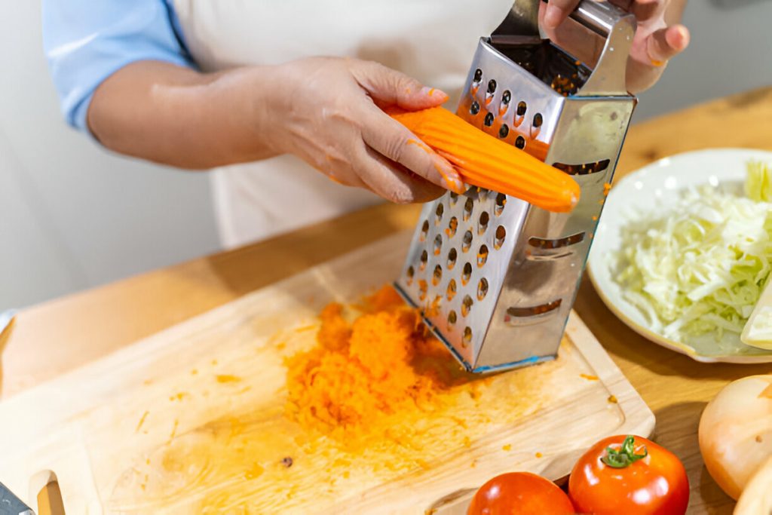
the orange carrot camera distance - 30 inches
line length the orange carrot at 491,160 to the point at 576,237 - 4 inches
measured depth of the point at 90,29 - 38 inches
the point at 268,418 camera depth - 35 inches
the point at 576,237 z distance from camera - 33 inches
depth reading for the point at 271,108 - 36 inches
